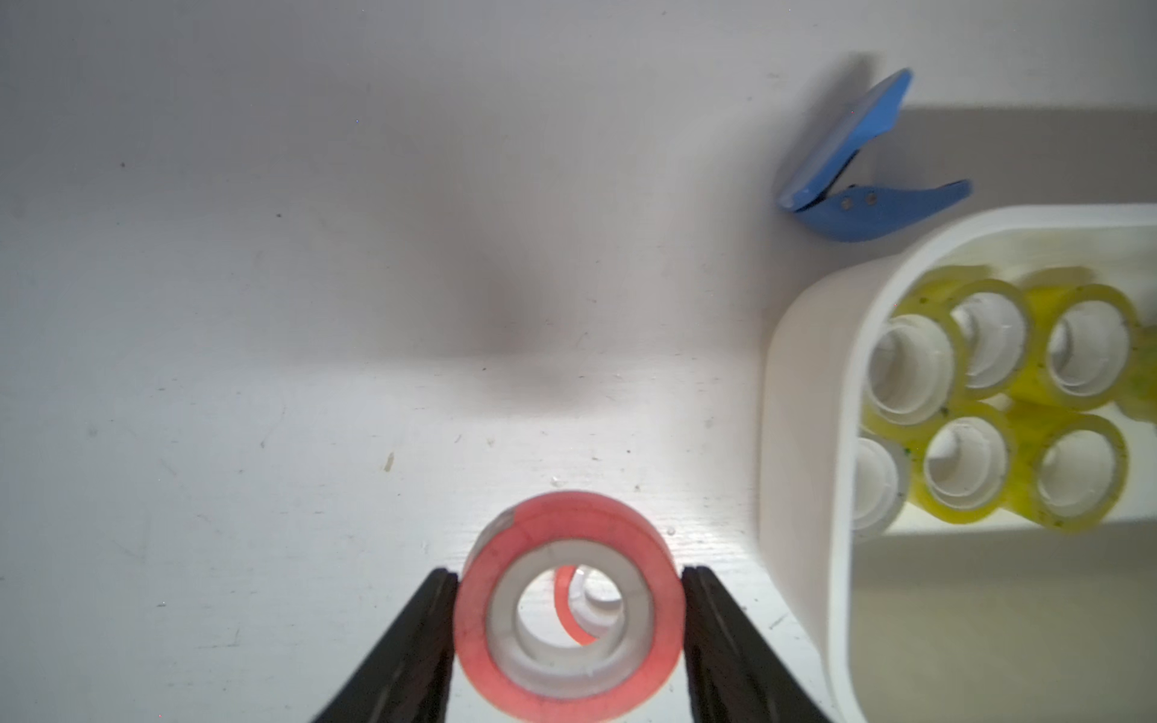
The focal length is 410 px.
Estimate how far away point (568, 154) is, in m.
0.162
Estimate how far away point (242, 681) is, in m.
0.175
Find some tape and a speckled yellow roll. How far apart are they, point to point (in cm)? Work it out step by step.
Tape: at (540, 681), depth ≈ 9.1 cm
Speckled yellow roll: at (962, 463), depth ≈ 17.7 cm
Offset across the image ≈ 18.0 cm
Depth offset = 17.7 − 9.1 = 8.6 cm
Total distance = √(offset across the image² + depth offset²) = √(18.0² + 8.6²) = 19.9 cm
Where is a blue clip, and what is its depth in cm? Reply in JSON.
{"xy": [865, 212], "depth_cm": 15.0}
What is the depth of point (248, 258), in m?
0.158
